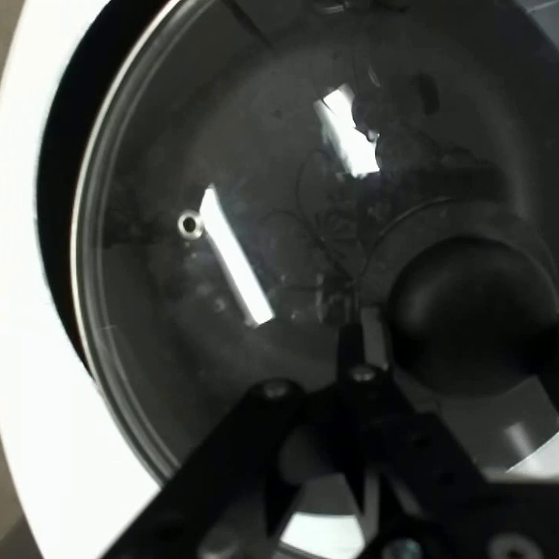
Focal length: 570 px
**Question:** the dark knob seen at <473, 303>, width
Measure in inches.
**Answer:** 1.7 in

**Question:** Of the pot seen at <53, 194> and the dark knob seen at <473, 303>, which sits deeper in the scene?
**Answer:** the pot

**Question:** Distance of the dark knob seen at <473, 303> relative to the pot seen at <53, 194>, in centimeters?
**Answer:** 15.0 cm

